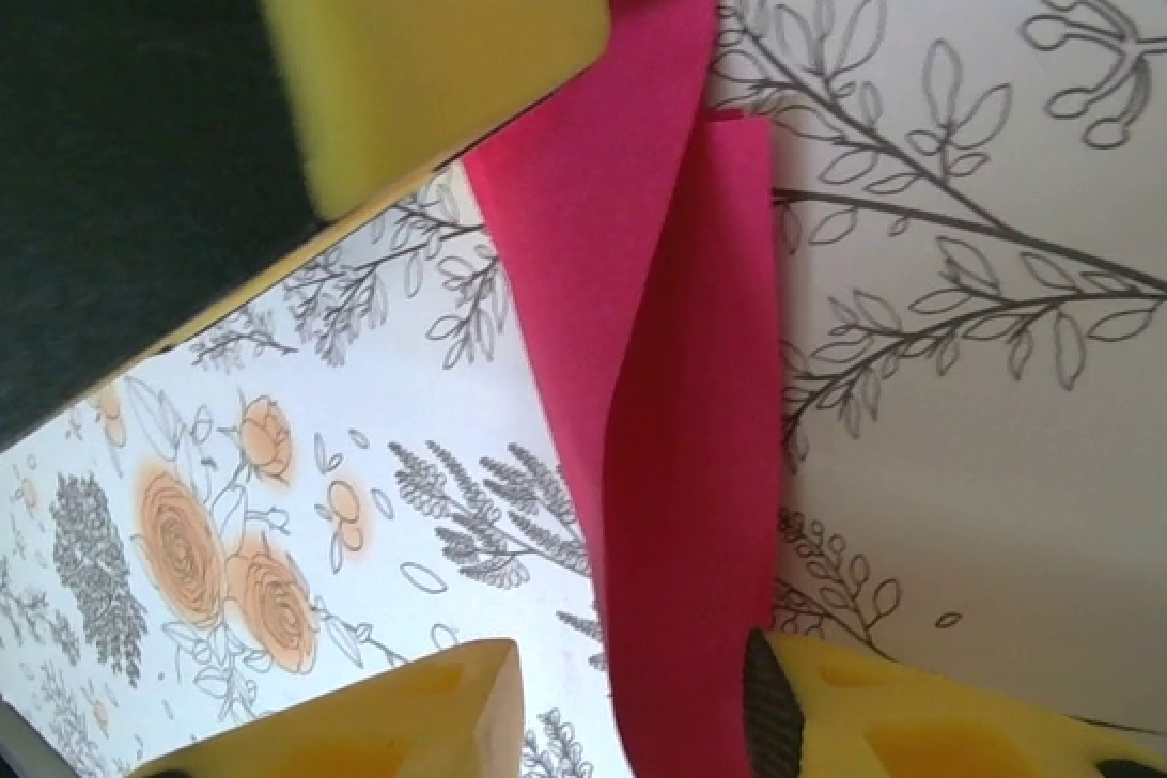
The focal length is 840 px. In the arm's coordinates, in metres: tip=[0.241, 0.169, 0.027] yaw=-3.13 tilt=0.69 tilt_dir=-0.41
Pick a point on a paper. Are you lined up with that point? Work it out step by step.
Paper: pixel (678, 443)
Where the gripper would land if lowered straight down: (704, 622)
Error right in the image ≈ -0.004 m
Error up in the image ≈ 0.022 m
Image right, in the arm's axes = (cos(yaw), sin(yaw)) = (cos(-3.13), sin(-3.13)) = (-1.000, -0.012)
Image up, in the arm's axes = (-sin(yaw), cos(yaw)) = (0.012, -1.000)
Move = error right · image right + error up · image up = -0.004 · (-1.000, -0.012) + 0.022 · (0.012, -1.000) = (0.004, -0.022) m
Target = tip + move = (0.241, 0.169) + (0.004, -0.022) = (0.245, 0.147) m
Length of the move = √(0.004² + (-0.022)²) = 0.022 m
Lined up (within 0.02 m)? 0.022 ≥ 0.02, so no
